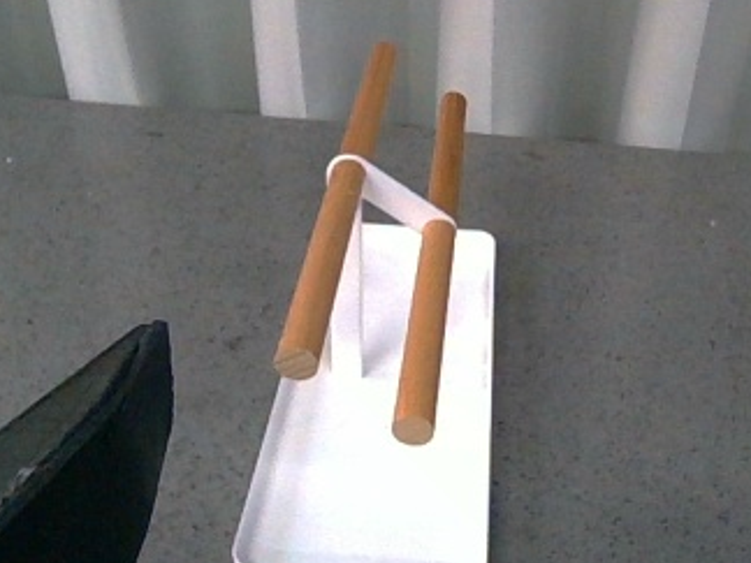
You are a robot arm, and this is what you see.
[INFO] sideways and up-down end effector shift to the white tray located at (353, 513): left 5.4 cm; down 27.1 cm
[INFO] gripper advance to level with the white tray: 20.4 cm
